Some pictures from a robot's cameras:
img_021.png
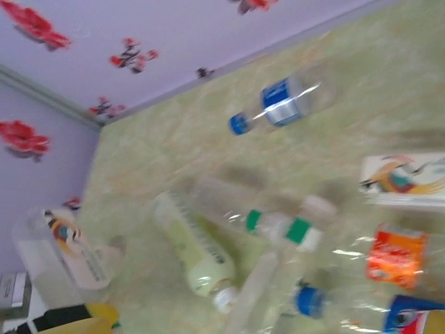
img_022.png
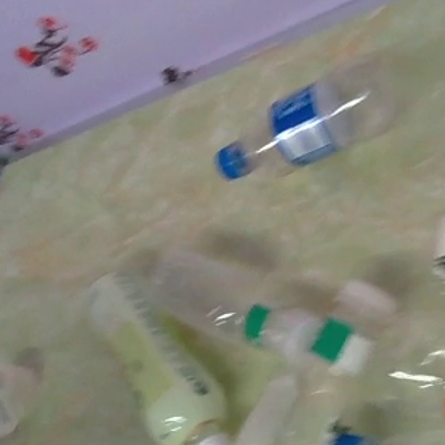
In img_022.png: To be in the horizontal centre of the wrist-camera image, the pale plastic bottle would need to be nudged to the left.
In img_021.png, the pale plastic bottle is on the right.
